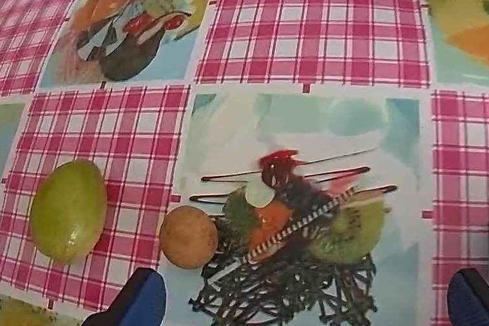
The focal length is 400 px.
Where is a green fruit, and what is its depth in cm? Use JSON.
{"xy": [71, 204], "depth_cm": 15.5}
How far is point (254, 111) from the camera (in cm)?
19.4
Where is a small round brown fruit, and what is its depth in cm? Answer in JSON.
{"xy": [189, 239], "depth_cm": 15.5}
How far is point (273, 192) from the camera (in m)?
0.180
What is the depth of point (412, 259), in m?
0.163
